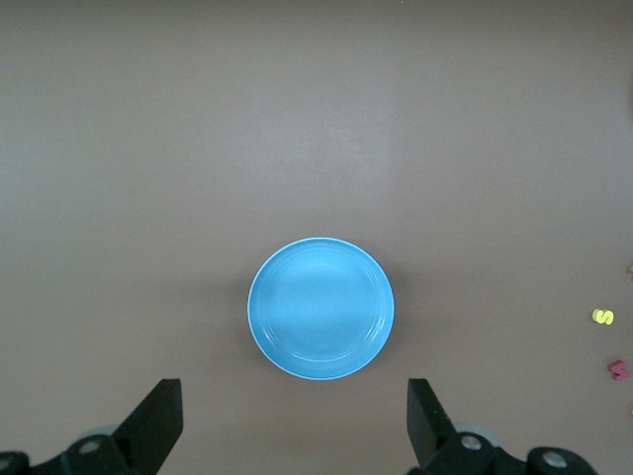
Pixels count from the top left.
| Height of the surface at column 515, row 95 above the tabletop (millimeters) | 0 |
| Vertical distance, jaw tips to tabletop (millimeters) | 371 |
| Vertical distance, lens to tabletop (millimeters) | 528 |
